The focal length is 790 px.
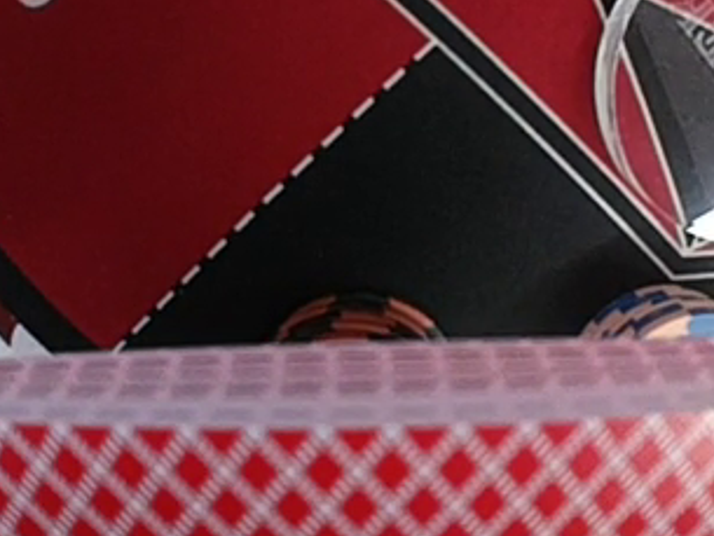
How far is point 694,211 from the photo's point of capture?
5.71 inches

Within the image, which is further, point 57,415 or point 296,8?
point 296,8

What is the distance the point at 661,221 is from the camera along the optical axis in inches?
5.88

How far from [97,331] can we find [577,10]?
112mm

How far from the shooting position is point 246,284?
0.496 feet

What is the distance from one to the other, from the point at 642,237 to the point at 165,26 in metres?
0.100

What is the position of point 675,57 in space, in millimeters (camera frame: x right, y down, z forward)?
(58, -38, 133)

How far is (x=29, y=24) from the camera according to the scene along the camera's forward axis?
13.2 centimetres

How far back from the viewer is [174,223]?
14.6 centimetres

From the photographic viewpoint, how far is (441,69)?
5.43 inches

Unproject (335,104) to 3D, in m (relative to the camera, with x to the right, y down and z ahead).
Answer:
(-0.004, -0.029, 0.140)

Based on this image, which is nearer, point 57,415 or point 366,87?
point 57,415

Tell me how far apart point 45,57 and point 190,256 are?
47 millimetres

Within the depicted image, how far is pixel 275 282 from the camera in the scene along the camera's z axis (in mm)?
151

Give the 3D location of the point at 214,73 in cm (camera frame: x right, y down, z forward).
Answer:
(-2.6, -3.5, 13.7)

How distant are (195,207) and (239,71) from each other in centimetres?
2.7

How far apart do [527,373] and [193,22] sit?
4.12 inches

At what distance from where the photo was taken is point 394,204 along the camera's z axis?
0.481ft

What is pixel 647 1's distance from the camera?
0.130m

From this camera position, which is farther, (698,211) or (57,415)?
(698,211)

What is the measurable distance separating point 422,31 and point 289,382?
0.326 feet
